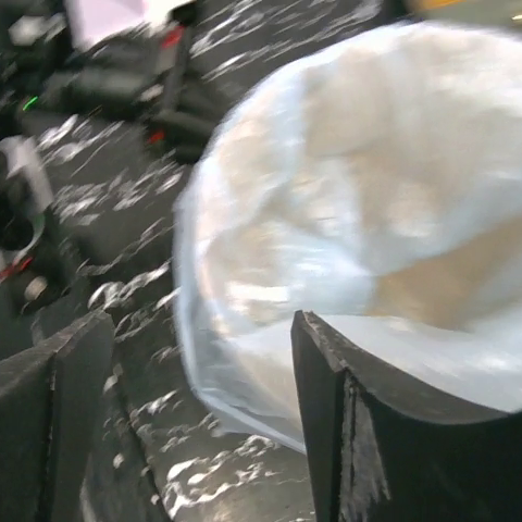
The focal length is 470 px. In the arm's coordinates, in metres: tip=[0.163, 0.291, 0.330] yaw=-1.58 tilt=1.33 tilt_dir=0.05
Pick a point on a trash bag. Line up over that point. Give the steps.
Trash bag: at (432, 195)
Where the gripper would land: (236, 368)
Error right in the image: about 0.116 m
Error up in the image: about 0.121 m
Image right, in the arm's axes = (cos(yaw), sin(yaw)) = (cos(-1.58), sin(-1.58)) = (-0.009, -1.000)
Image up, in the arm's axes = (-sin(yaw), cos(yaw)) = (1.000, -0.009)
Move = error right * image right + error up * image up = 0.116 * (-0.009, -1.000) + 0.121 * (1.000, -0.009) = (0.120, -0.117) m
Target = tip + move = (0.163, 0.291) + (0.120, -0.117) = (0.283, 0.174) m
Length of the move = sqrt(0.120^2 + (-0.117)^2) = 0.168 m
Lined up to begin with (within 0.02 m)? 0.168 >= 0.02, so no
